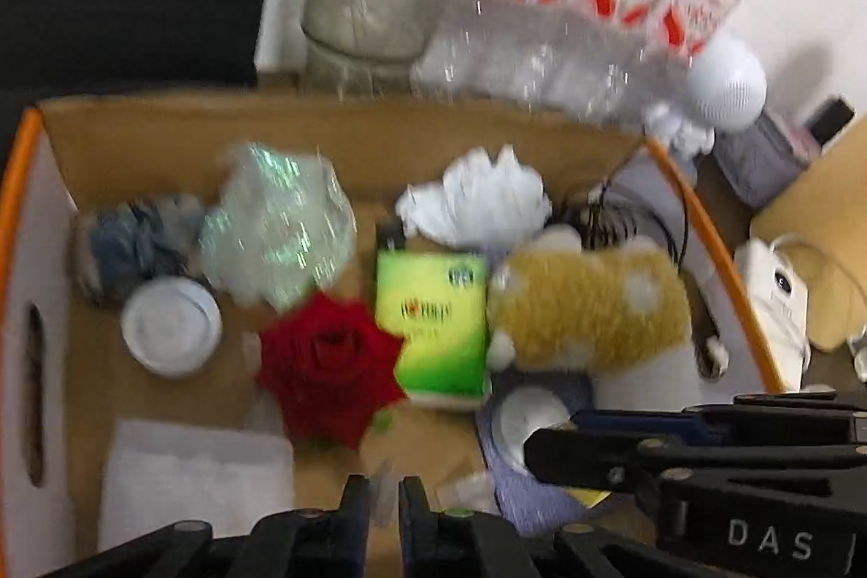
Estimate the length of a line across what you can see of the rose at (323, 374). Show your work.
Physical span ≈ 5.1 cm
Edge pixels: (283, 419), (372, 321)
Apparent span = √((372 - 283)² + (419 - 321)²) = 132 px
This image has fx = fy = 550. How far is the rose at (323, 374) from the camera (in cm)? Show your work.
Distance = focal length × physical span / apparent span = 550 × 5.1 / 132 = 21.2 cm
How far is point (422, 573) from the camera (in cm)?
9.4
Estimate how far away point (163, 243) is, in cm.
22.3
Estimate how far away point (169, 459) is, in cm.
16.3
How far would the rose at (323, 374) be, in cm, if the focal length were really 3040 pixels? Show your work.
Distance = focal length × physical span / apparent span = 3040 × 5.1 / 132 = 117.5 cm
